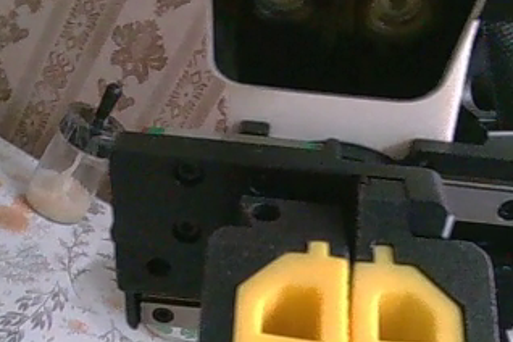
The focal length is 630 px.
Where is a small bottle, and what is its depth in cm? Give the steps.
Pixel: (71, 171)
Edge pixels: (47, 218), (114, 84)
Size in the image = sqrt((114 - 47)^2 + (218 - 84)^2) = 150 px
Actual size: about 15.3 cm
Distance = focal length * actual size / size in the image = 630 * 15.3 / 150 = 64.3 cm
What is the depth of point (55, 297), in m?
0.556
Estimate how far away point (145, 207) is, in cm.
14.0
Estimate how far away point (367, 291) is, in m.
0.114
